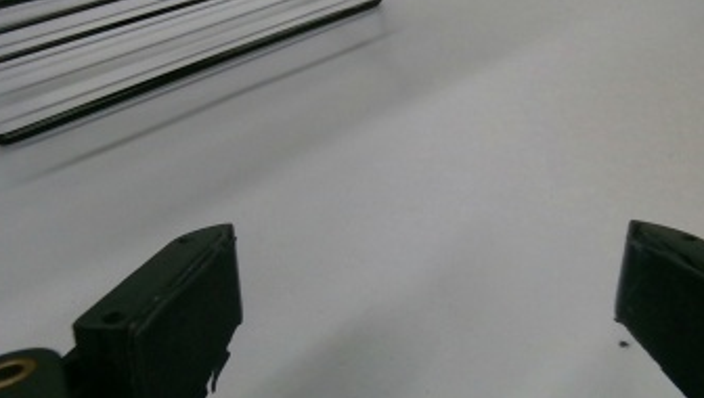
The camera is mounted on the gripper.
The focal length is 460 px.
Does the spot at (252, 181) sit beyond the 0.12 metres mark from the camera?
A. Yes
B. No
A

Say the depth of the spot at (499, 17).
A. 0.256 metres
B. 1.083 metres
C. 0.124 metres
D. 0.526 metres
A

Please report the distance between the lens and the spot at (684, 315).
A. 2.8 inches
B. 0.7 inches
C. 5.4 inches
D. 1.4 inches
A

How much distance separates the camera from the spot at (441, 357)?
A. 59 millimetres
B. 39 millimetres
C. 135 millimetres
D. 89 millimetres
C

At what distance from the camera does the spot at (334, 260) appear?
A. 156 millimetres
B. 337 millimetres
A

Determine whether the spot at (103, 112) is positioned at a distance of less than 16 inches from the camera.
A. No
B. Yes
B

